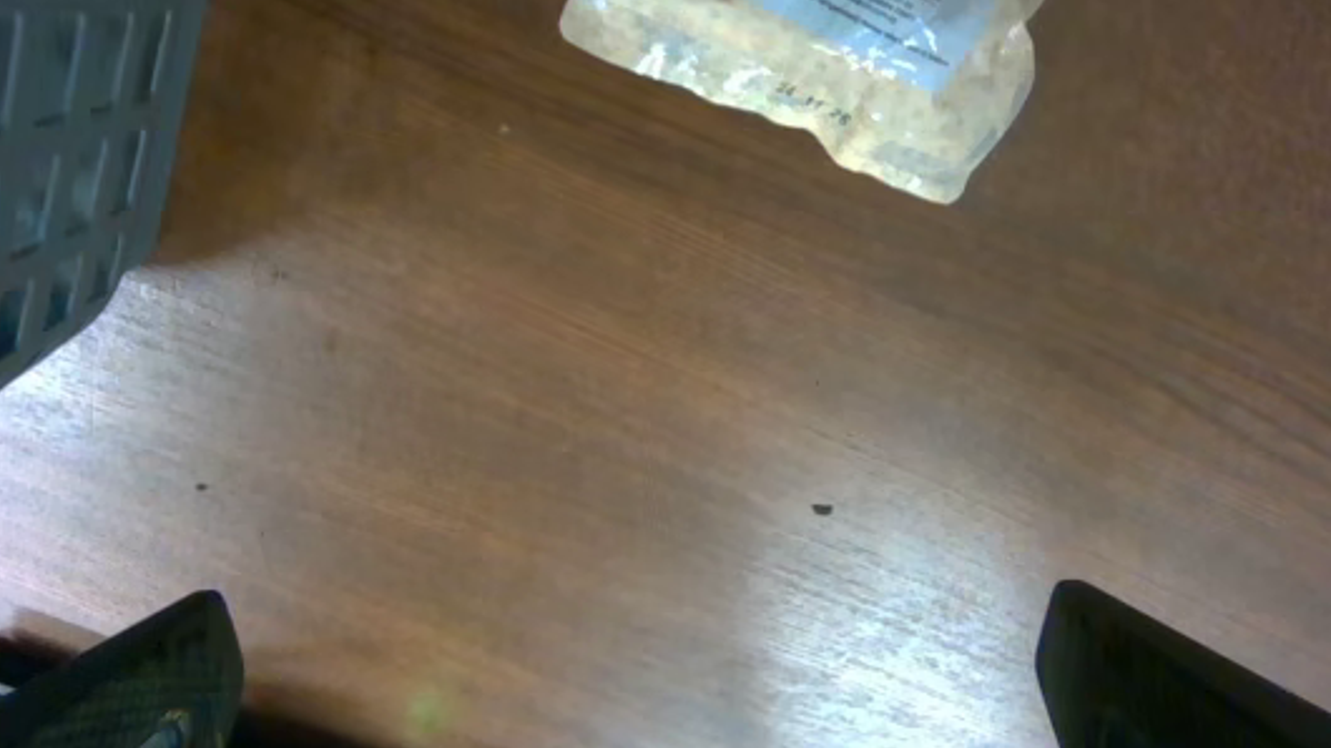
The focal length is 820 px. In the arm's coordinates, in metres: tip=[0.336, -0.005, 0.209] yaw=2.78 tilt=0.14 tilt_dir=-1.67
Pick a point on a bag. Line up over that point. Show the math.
Bag: at (829, 6)
Spot straight below the gripper: (667, 246)
Offset right in the image ≈ 0.047 m
Offset up in the image ≈ 0.080 m
Image right, in the arm's axes = (cos(yaw), sin(yaw)) = (cos(2.78), sin(2.78)) = (-0.935, 0.354)
Image up, in the arm's axes = (-sin(yaw), cos(yaw)) = (-0.354, -0.935)
Move = offset right × image right + offset up × image up = 0.047 × (-0.935, 0.354) + 0.080 × (-0.354, -0.935) = (-0.072, -0.058) m
Goal = tip + move = (0.336, -0.005) + (-0.072, -0.058) = (0.264, -0.063) m
Length of the move = √((-0.072)² + (-0.058)²) = 0.092 m
Already lined up (within 0.02 m)? 0.092 ≥ 0.02, so no
